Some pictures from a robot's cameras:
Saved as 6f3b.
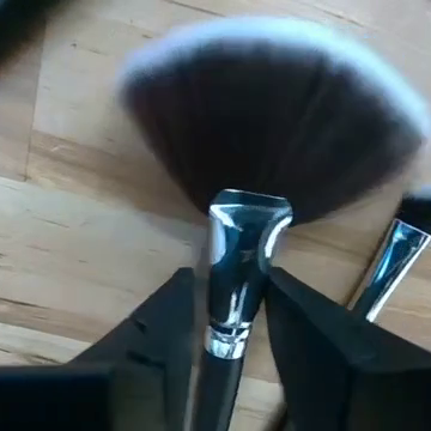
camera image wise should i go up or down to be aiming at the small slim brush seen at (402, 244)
Shift up, then it points at the small slim brush seen at (402, 244).

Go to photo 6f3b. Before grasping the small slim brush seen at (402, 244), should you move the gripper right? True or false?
true

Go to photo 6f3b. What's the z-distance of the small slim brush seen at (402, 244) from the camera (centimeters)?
Maybe 9.2 centimeters.

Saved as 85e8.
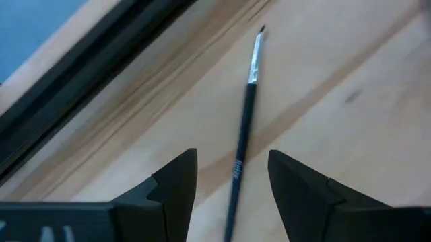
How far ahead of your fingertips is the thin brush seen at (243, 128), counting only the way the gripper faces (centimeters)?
2.7 centimeters along the approach axis.

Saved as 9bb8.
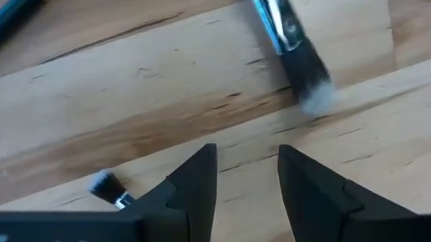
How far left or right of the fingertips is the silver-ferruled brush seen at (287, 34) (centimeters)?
About 1.2 centimeters right, I think.

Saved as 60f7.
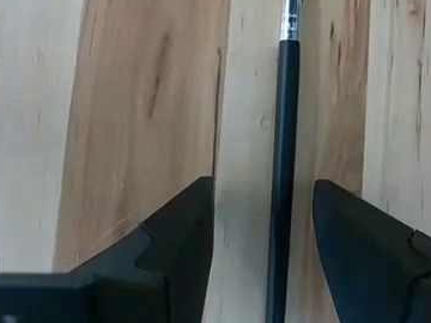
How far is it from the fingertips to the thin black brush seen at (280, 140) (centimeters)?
About 1.7 centimeters straight-line.

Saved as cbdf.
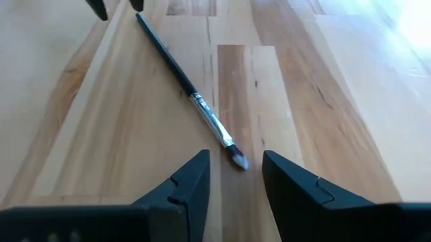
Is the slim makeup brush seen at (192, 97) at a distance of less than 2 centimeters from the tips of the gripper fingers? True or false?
false

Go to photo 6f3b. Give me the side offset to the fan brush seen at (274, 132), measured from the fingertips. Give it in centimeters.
Probably 0.5 centimeters right.

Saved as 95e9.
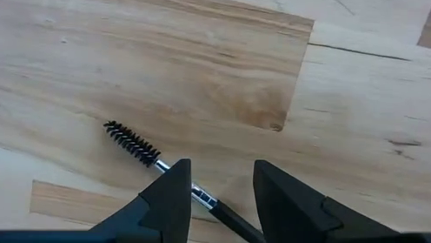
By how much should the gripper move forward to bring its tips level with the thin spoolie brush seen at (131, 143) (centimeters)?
Looks like 0.7 centimeters.

